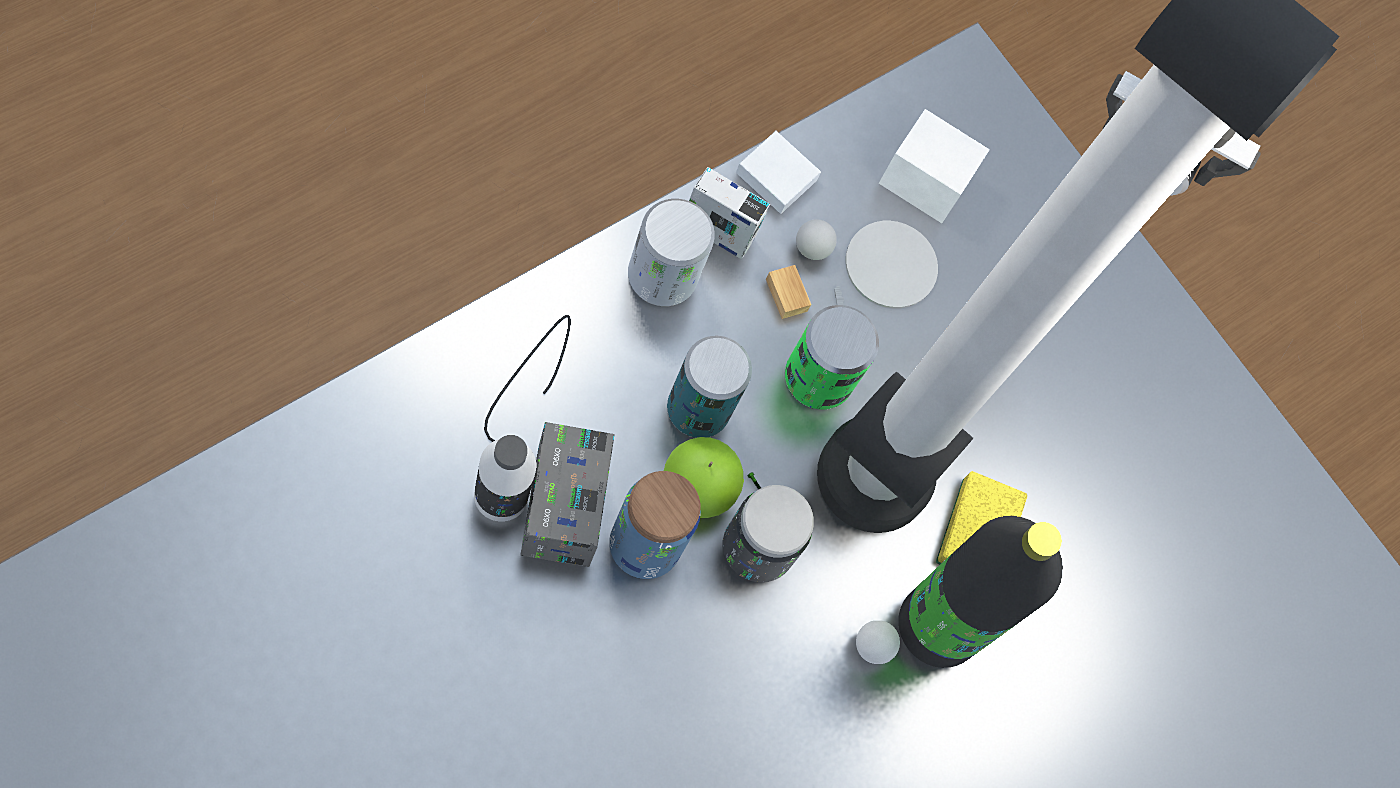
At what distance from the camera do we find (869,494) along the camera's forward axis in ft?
6.12

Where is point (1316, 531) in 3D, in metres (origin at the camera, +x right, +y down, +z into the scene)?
(0.651, 0.145, 1.979)

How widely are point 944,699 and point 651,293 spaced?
0.50 m

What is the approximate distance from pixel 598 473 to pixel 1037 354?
0.52 meters

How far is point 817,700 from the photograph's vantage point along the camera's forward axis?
1826mm

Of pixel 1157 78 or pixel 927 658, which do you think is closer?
pixel 1157 78

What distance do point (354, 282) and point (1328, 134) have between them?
1592 mm

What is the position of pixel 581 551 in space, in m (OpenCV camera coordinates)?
(-0.113, 0.150, 1.787)

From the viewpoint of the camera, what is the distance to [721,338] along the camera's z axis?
1.81 metres

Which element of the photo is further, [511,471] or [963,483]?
[963,483]

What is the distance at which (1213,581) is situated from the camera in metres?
1.94

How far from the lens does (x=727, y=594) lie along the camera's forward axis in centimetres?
184.8

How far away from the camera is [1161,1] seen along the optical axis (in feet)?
10.18

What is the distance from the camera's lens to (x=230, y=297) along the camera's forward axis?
2656 millimetres

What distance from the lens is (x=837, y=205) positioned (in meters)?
2.02

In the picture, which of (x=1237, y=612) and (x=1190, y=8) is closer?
(x=1190, y=8)

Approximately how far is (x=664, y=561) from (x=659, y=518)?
0.243 ft
